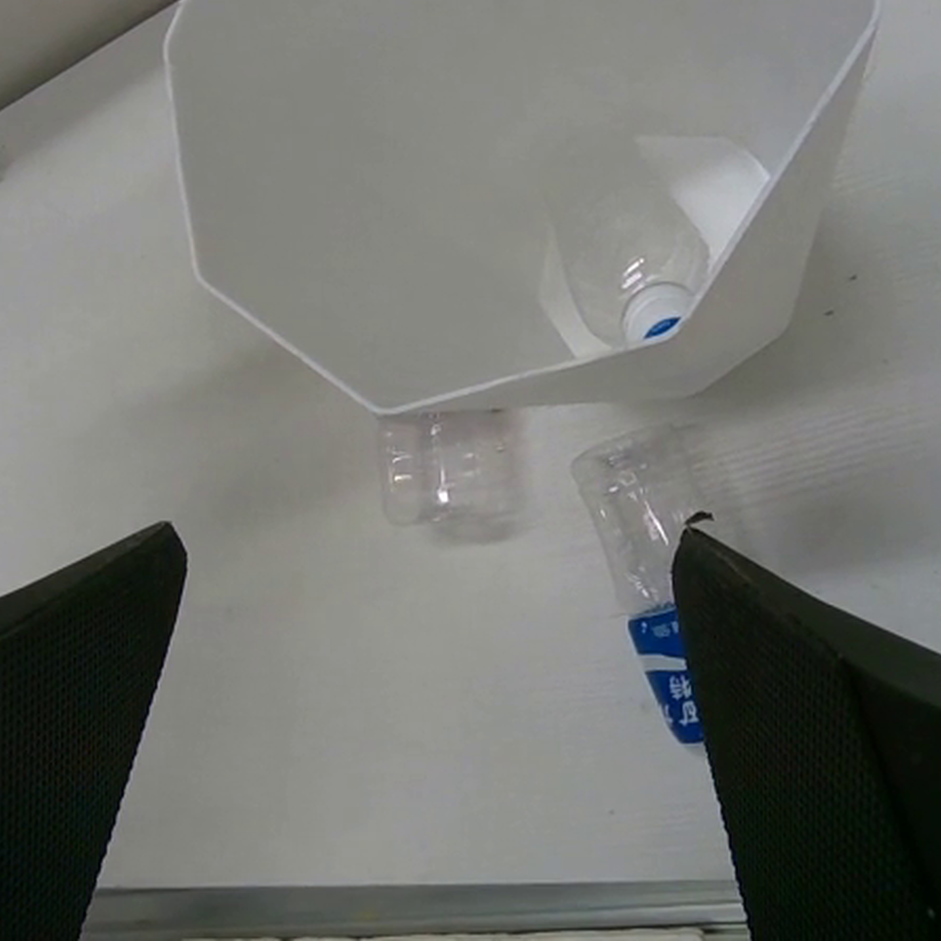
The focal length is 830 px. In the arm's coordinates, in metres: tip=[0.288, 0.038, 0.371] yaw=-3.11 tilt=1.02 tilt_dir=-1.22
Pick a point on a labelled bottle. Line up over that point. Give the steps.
Labelled bottle: pixel (635, 257)
Spot straight below the gripper: (729, 512)
Gap right in the picture ≈ -0.053 m
Gap up in the picture ≈ 0.153 m
Picture right, in the arm's axes = (cos(yaw), sin(yaw)) = (cos(-3.11), sin(-3.11)) = (-1.000, -0.032)
Picture up, in the arm's axes = (-sin(yaw), cos(yaw)) = (0.032, -1.000)
Move = gap right · picture right + gap up · picture up = -0.053 · (-1.000, -0.032) + 0.153 · (0.032, -1.000) = (0.058, -0.151) m
Target = tip + move = (0.288, 0.038) + (0.058, -0.151) = (0.346, -0.113) m
Distance to move = √(0.058² + (-0.151)²) = 0.162 m
Already lined up (within 0.02 m)? 0.162 ≥ 0.02, so no
